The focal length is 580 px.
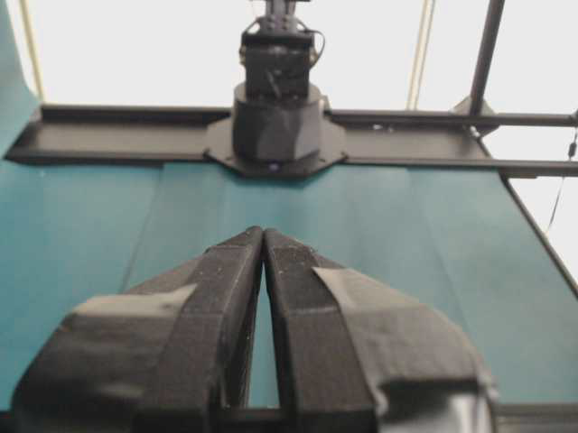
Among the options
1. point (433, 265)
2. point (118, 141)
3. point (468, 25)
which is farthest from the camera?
point (468, 25)

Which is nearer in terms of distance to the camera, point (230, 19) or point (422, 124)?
point (422, 124)

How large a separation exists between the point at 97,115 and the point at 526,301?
70.2cm

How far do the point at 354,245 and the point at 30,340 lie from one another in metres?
0.352

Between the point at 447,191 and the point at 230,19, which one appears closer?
the point at 447,191

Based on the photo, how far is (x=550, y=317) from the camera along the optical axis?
1.862ft

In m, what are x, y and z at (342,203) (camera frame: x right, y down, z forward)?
(0.082, -0.012, 0.738)

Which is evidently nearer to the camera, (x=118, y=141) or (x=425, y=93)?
(x=118, y=141)

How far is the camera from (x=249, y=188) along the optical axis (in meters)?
0.765

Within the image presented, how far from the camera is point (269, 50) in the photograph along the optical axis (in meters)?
0.731

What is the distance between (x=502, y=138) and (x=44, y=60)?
1.120 meters

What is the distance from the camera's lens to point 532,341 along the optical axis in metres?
0.537

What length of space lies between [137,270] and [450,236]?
0.362m

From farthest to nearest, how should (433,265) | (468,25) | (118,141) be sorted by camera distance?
(468,25) > (118,141) > (433,265)

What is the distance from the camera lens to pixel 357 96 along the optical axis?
143.7 centimetres

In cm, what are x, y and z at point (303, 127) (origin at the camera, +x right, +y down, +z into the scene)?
(3.5, -11.6, 78.1)

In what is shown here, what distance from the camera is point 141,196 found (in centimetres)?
75.0

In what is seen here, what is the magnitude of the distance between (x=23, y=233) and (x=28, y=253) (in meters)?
0.044

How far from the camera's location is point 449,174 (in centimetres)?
81.6

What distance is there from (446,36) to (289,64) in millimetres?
784

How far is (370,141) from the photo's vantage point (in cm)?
89.1

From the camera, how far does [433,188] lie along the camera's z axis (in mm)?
781

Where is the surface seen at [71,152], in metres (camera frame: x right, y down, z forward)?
(-0.298, -0.088, 0.829)
